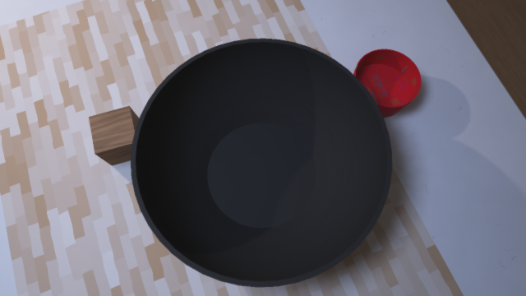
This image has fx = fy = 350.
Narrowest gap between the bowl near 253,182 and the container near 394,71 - 3.3 cm
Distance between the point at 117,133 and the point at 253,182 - 14.0 cm
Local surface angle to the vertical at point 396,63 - 6 degrees
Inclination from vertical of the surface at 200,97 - 31 degrees
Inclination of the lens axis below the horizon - 71 degrees
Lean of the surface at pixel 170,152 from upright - 34 degrees
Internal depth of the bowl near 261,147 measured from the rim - 7.8 cm
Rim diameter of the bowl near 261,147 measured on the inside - 20.4 cm
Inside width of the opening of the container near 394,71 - 6.7 cm
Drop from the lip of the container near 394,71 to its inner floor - 2.4 cm
